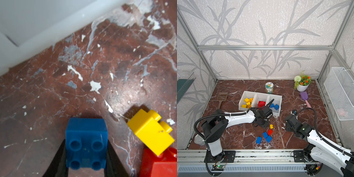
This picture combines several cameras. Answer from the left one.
Depth to the blue brick at (86, 143), please. (in cm)

7.4

4.1 cm wide hole, the yellow brick at (150, 131) pass or not

Yes

Distance of the yellow brick at (150, 131) from the lens in cm?

8.1

